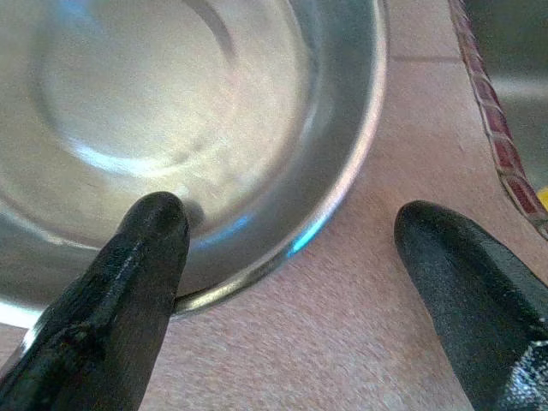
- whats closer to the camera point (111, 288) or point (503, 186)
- Point (111, 288)
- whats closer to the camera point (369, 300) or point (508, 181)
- Point (369, 300)
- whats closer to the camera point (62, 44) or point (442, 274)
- Point (442, 274)
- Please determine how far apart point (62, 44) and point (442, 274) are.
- Roughly 14.4 centimetres
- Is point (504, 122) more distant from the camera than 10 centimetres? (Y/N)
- Y
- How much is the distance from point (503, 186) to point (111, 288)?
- Roughly 13.7 centimetres
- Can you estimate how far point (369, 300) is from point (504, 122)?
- Roughly 10.5 centimetres
